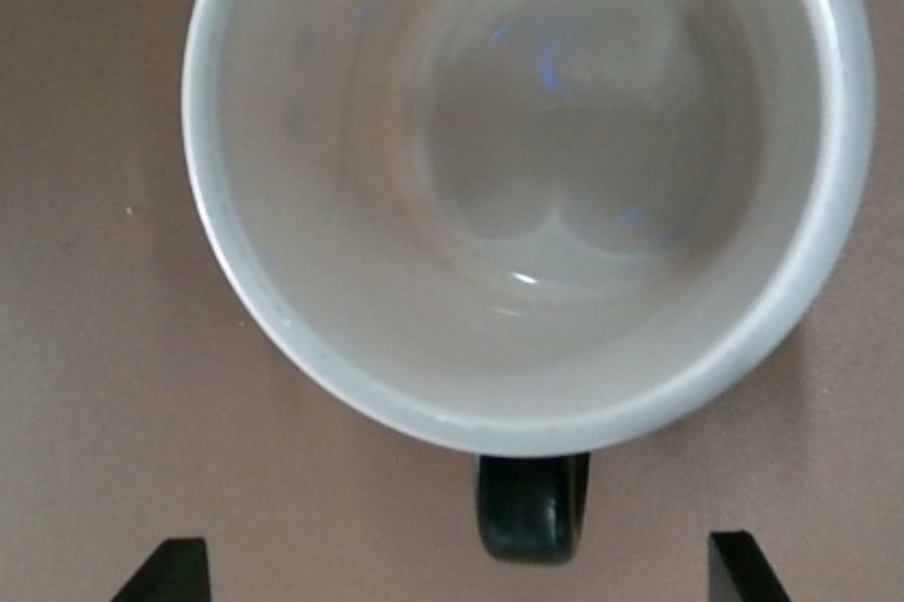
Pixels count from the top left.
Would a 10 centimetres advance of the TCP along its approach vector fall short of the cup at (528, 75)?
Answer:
no
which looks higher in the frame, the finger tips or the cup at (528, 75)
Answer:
the cup at (528, 75)
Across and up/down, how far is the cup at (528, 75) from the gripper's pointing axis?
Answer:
right by 1.4 centimetres and up by 9.3 centimetres
